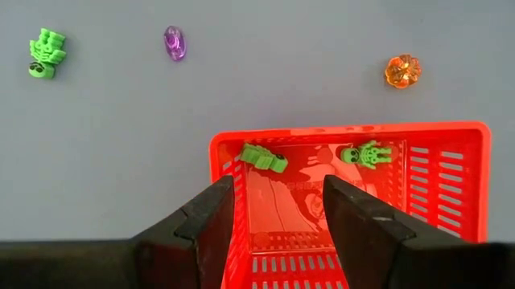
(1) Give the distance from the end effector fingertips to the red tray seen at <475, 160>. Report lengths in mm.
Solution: ~118 mm.
